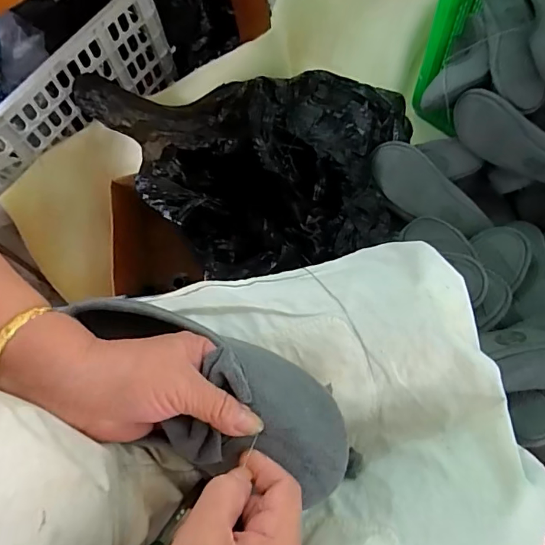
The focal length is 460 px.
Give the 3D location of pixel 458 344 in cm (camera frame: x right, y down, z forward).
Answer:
(15.8, 6.1, 38.0)

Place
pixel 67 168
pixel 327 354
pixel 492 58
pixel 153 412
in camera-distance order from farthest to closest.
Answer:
pixel 67 168, pixel 492 58, pixel 327 354, pixel 153 412

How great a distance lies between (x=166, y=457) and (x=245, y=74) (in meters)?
0.66

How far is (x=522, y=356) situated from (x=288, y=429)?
1.105 feet

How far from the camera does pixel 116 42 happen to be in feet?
2.72

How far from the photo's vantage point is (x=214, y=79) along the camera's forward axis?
31.87 inches

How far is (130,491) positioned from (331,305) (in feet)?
0.65

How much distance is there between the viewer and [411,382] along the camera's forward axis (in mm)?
394

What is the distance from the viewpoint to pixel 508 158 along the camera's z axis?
0.73 metres

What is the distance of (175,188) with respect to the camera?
65.1 cm

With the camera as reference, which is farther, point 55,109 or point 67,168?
point 67,168

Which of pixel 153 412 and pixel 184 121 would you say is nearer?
pixel 153 412

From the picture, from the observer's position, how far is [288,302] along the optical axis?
1.290 ft

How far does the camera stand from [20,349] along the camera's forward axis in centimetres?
28.6

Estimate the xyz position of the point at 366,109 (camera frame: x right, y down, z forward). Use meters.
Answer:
(0.158, -0.271, 0.760)

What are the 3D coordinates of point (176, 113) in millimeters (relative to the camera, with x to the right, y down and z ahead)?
(-161, -270, 806)

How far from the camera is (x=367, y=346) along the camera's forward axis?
37.6 centimetres

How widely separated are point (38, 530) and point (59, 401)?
6.9cm

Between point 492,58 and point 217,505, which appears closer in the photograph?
point 217,505

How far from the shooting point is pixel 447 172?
2.533 ft

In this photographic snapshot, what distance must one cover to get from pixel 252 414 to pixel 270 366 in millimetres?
41

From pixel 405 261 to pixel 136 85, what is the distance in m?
0.73

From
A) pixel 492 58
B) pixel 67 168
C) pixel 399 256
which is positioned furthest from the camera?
pixel 67 168
